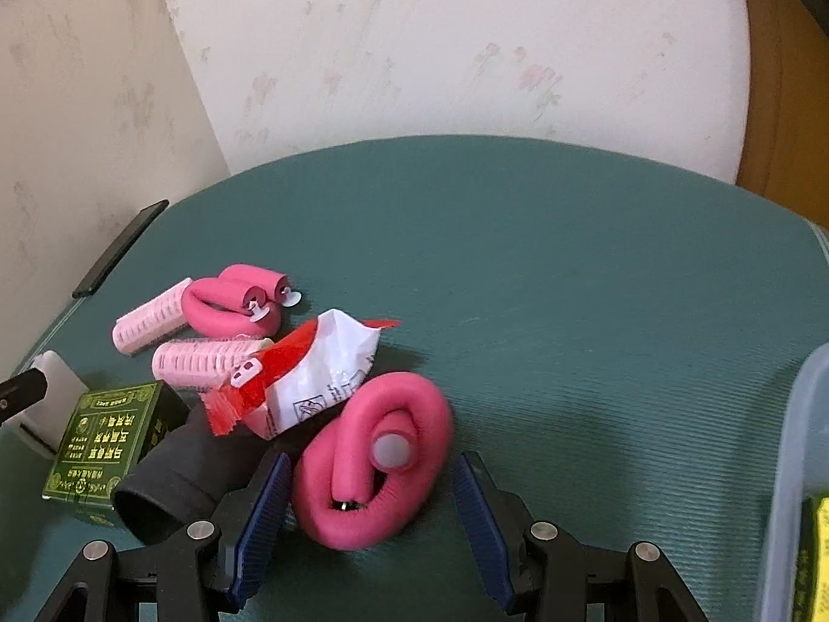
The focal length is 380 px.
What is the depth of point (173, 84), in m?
0.407
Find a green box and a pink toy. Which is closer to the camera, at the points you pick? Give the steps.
Green box: pixel (114, 426), depth ≈ 13.7 cm
Pink toy: pixel (393, 426), depth ≈ 10.9 cm
Compare the depths: 10.9 < 13.7
Answer: pink toy
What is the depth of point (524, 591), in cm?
6.0
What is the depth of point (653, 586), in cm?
4.9
